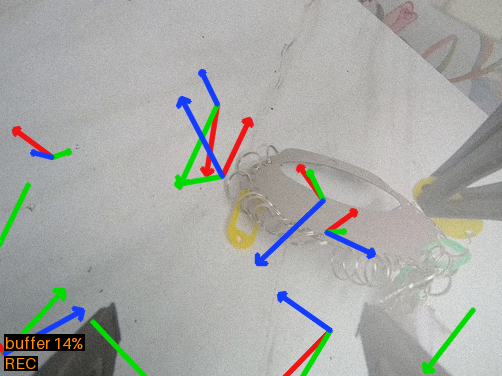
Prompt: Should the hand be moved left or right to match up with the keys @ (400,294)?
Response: right

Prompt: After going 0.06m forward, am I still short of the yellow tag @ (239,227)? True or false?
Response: true

